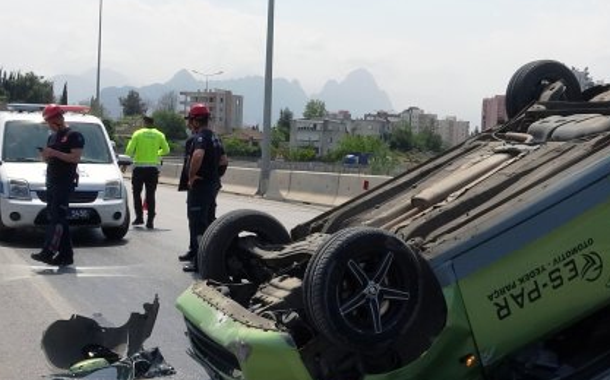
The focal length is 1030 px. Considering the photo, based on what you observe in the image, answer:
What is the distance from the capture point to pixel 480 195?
5.64m

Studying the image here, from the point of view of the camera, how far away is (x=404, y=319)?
16.4ft

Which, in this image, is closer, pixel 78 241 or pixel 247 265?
pixel 247 265

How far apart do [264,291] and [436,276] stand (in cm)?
95

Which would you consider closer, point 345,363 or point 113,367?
point 345,363

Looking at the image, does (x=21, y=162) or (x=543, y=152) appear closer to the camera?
(x=543, y=152)

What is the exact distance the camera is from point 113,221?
13744 millimetres

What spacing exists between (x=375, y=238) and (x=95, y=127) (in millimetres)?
10634

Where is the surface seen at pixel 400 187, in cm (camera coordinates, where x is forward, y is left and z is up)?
(662, -61, 1)

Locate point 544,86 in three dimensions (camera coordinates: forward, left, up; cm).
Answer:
(755, -176, 76)

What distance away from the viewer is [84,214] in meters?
13.4

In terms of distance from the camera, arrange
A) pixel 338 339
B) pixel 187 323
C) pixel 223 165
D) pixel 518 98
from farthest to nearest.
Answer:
pixel 223 165
pixel 518 98
pixel 187 323
pixel 338 339

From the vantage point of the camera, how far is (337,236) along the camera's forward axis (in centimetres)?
505

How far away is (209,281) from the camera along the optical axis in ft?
19.6

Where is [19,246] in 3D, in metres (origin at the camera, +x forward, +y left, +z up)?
(13.28, 3.68, -0.73)

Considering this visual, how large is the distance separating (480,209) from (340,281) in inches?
39.2

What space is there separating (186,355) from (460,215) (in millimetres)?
2307

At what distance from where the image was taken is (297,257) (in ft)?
18.4

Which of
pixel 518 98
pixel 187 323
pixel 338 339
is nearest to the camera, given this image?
pixel 338 339

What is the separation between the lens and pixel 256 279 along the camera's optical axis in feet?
20.1

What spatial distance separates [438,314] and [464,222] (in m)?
0.55

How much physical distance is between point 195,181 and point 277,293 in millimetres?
5826

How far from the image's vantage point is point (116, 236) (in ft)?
46.3
